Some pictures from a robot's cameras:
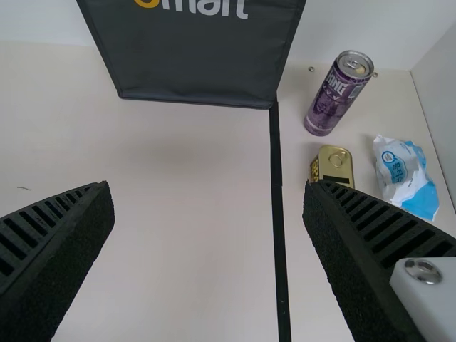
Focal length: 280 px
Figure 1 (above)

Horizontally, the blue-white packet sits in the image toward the right.
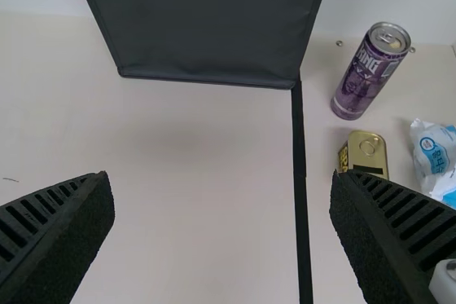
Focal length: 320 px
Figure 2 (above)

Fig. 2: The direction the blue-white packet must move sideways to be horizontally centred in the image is left.
